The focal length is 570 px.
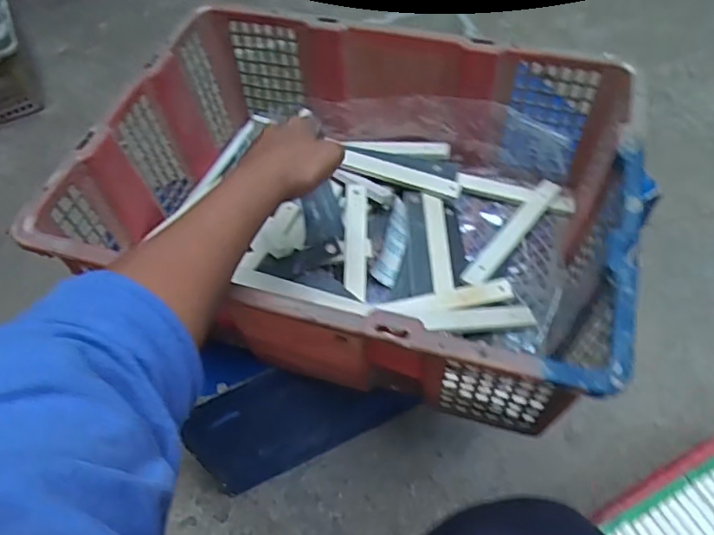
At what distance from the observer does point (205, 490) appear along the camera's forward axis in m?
0.77

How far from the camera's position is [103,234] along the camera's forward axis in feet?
1.81

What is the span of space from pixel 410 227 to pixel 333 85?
0.19 m

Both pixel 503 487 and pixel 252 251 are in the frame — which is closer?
pixel 252 251

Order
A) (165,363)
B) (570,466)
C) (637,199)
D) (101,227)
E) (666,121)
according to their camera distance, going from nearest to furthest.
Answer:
(165,363), (637,199), (101,227), (570,466), (666,121)

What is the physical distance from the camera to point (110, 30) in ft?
4.50

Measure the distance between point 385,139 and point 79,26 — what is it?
109.2 centimetres

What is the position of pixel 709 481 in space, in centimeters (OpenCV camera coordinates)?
(27.5, 16.7, 44.6)

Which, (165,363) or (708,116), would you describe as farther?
(708,116)

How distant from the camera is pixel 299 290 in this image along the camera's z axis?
53.1 centimetres

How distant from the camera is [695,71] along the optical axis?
118.6 cm

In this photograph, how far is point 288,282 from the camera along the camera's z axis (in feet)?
1.75

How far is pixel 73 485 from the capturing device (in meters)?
0.17

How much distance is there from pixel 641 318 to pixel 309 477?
1.828 ft

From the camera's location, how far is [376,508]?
0.75m

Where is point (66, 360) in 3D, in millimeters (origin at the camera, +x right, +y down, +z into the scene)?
(-112, 36, 221)

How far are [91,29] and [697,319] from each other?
4.682 ft

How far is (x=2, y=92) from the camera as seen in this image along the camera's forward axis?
4.021 ft

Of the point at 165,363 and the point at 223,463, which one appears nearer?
the point at 165,363

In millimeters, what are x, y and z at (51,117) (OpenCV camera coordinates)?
(-679, -333, 1276)

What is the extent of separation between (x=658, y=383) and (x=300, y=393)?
1.770ft

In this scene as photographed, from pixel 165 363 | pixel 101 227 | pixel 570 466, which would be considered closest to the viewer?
pixel 165 363

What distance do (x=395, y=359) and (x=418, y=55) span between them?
324 mm
